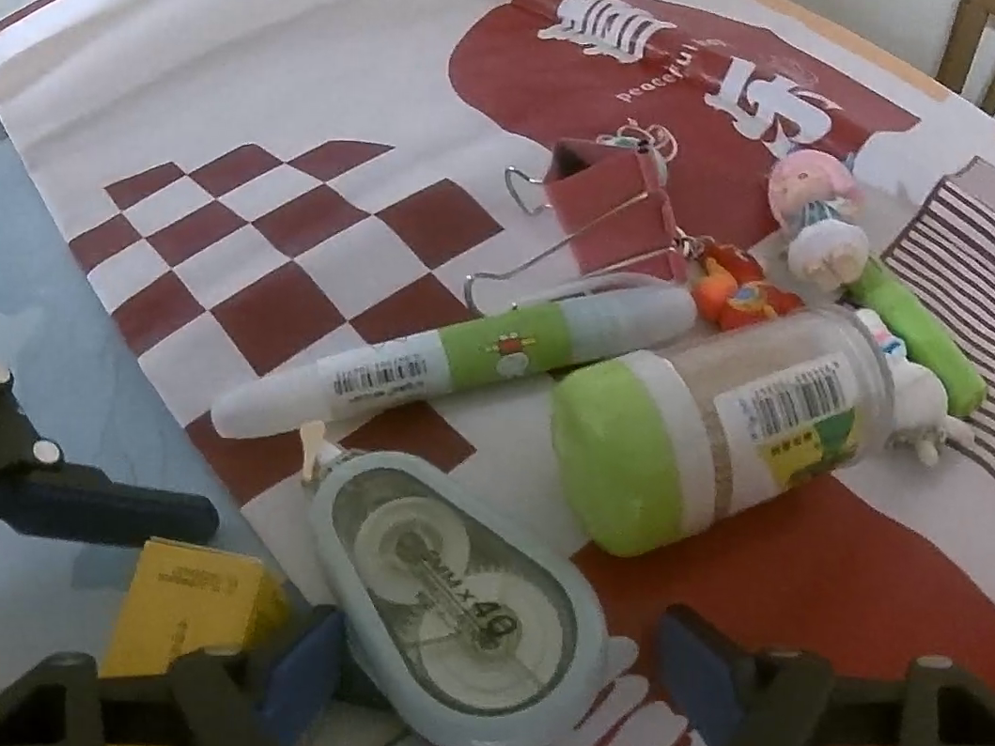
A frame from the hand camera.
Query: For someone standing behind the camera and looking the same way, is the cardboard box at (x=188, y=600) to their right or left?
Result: left
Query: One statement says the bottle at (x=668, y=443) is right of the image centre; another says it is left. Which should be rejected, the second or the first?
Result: the second
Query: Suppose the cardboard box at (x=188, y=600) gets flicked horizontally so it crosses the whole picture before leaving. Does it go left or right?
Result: right
